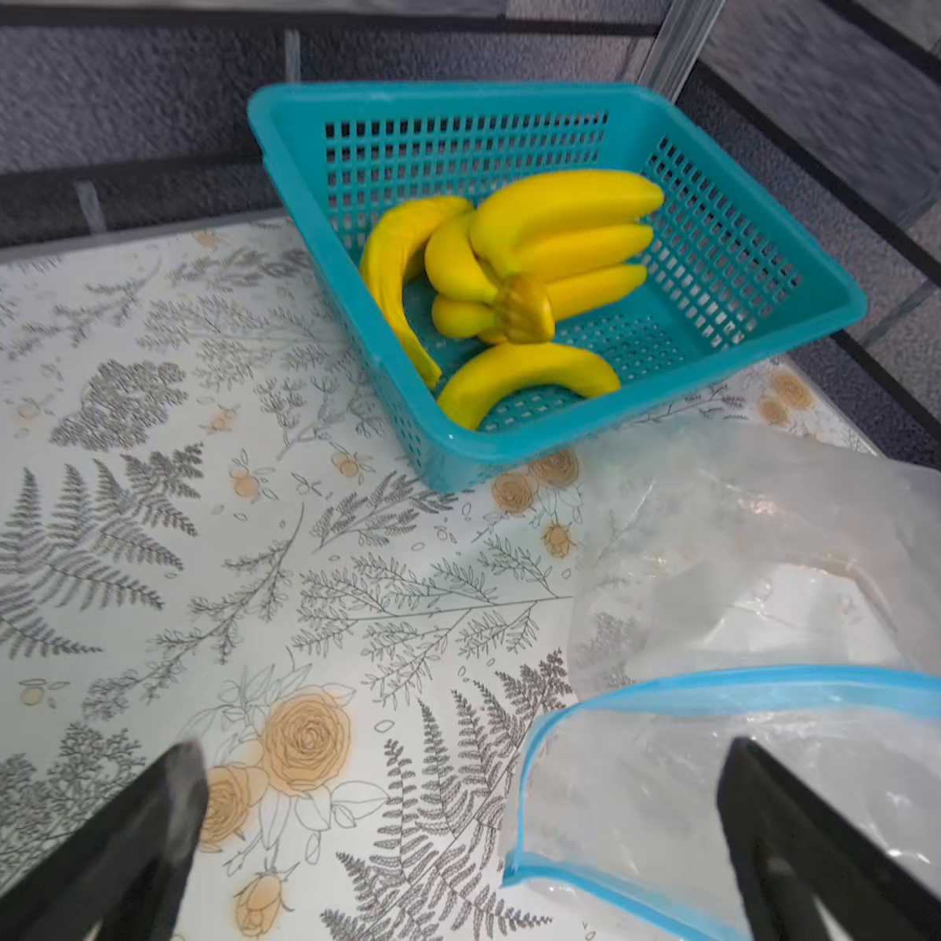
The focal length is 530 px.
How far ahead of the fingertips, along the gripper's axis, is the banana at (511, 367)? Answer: 10.8 inches or so.
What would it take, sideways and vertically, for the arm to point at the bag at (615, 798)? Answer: Shift it 3.2 inches to the right and 6.7 inches down.
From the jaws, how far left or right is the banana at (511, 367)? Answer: I'd say 1.5 inches to the right.
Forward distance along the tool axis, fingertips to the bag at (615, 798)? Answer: 4.1 inches more.
